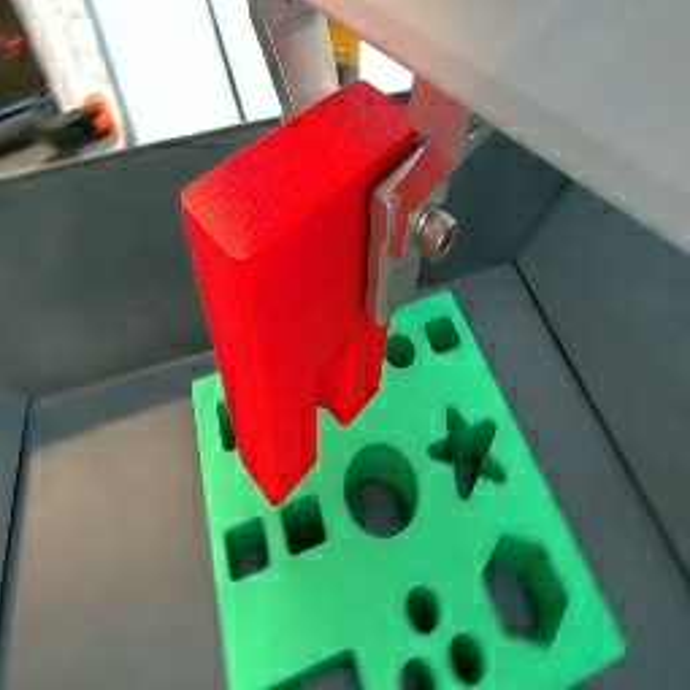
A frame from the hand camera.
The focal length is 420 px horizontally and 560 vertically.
Check whether point (564, 326) lies at a greater depth than point (577, 607).
yep
Can you tell if point (580, 204) is more than 0.3 meters away from the camera?
yep
Would point (250, 196) be farther from the viewpoint than point (250, 542)?
nope
Camera distance of point (39, 44)?
0.288 meters
